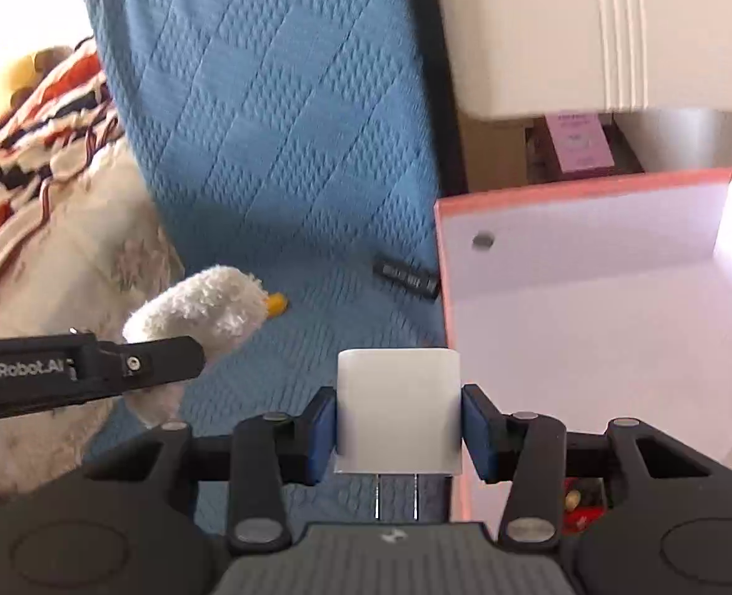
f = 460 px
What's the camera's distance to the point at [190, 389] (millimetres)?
464
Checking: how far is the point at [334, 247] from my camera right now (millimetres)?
528
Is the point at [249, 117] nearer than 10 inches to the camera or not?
no
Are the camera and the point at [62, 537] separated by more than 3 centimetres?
yes
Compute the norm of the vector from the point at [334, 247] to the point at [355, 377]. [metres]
0.413
